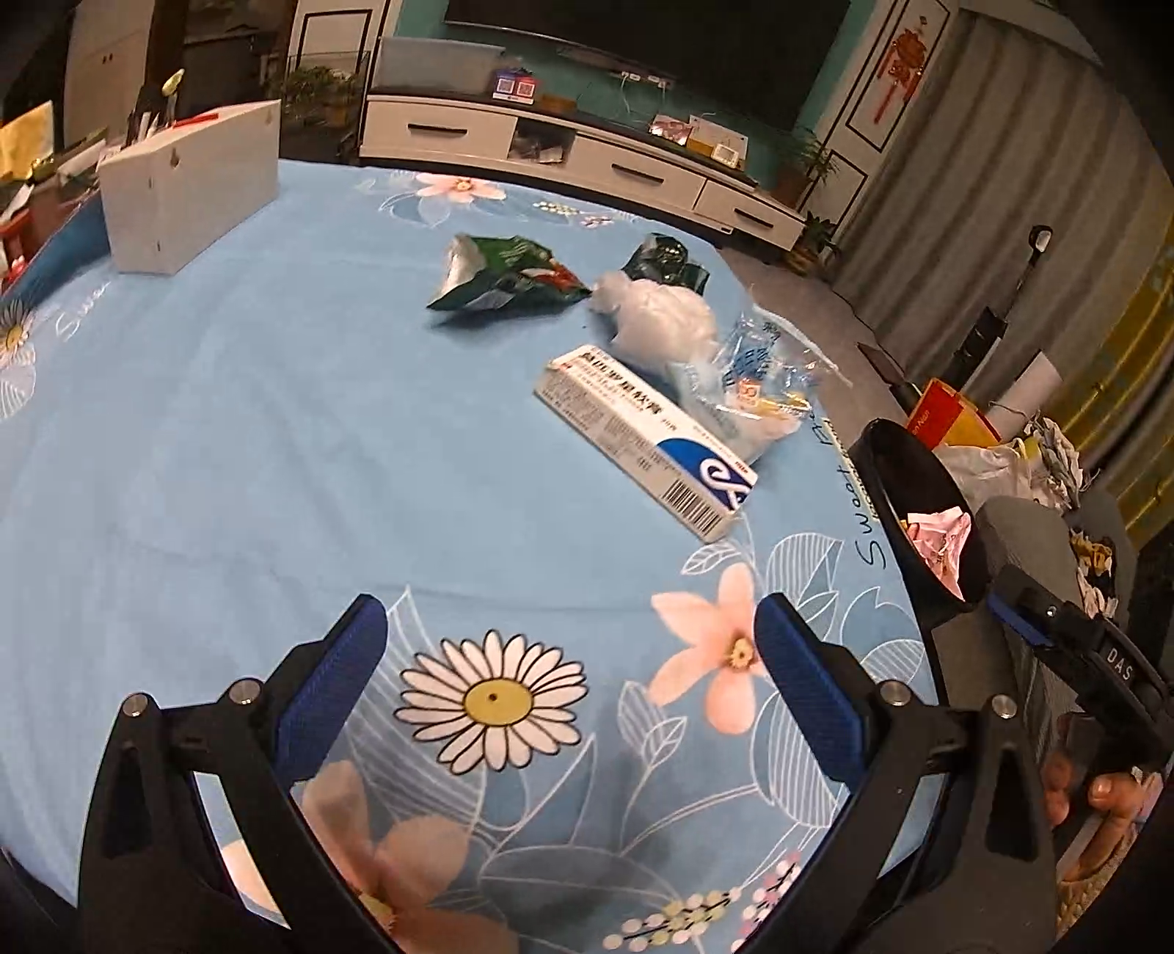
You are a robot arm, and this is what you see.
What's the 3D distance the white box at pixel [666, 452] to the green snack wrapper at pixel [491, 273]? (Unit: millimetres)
146

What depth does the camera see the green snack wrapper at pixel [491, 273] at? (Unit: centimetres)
24.8

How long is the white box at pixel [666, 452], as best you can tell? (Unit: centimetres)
13.1

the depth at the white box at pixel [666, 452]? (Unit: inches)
9.2

